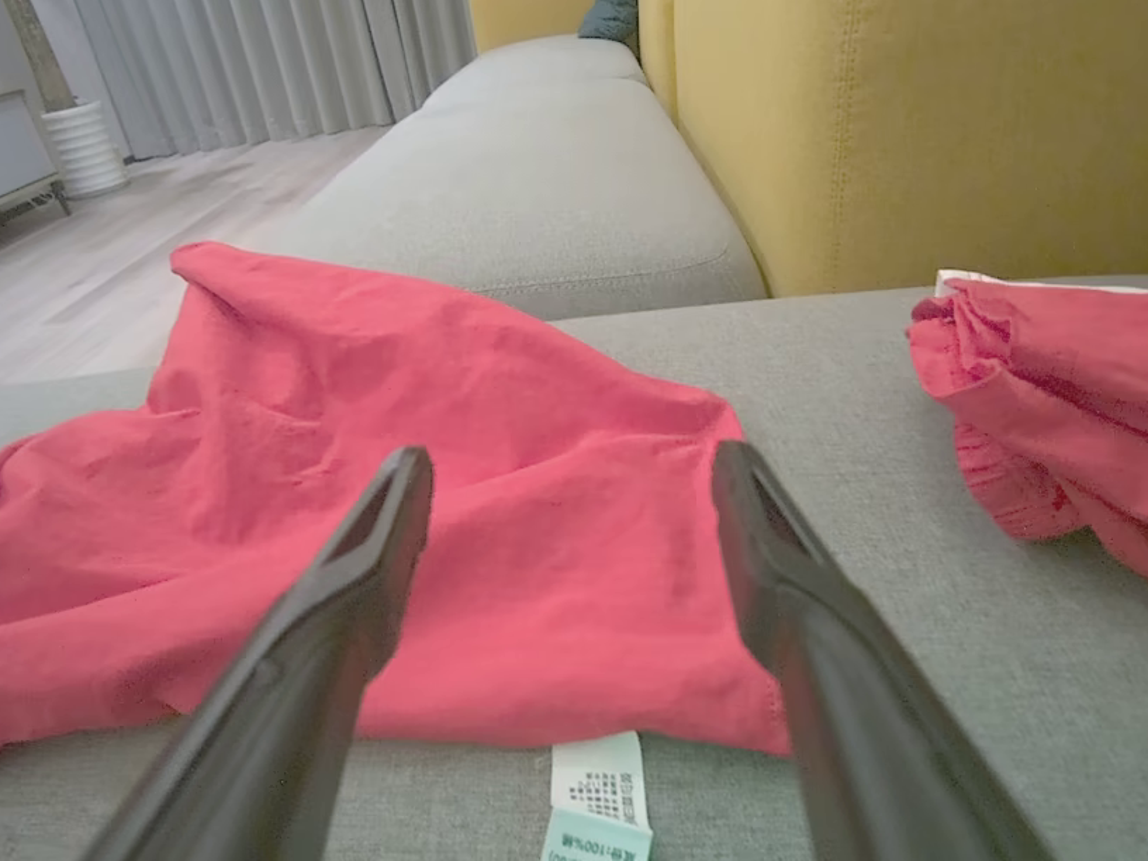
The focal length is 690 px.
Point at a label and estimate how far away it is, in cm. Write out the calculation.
Pixel: (602, 798)
Edges: (550, 796), (646, 796)
Apparent size = 646 − 550 = 96 px
Real size ≈ 2.6 cm
Depth = focal length × real size ÷ apparent size = 690 × 2.6 ÷ 96 = 18.7 cm
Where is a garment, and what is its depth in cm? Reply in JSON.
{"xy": [224, 483], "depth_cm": 28.2}
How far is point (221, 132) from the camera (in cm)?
366.3
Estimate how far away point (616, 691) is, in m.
0.195
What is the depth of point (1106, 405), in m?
0.204
